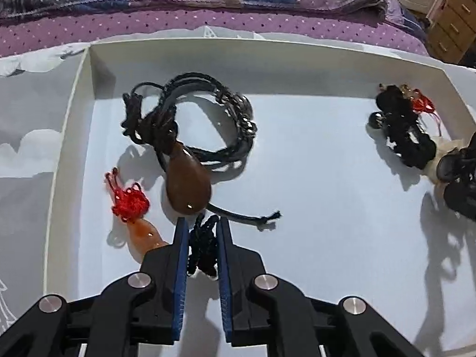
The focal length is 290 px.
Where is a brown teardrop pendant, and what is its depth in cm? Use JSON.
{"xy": [187, 179], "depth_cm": 15.1}
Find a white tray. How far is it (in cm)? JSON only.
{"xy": [363, 225], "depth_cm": 15.7}
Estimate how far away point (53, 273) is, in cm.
10.8
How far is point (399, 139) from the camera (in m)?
0.176
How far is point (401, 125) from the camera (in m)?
0.177
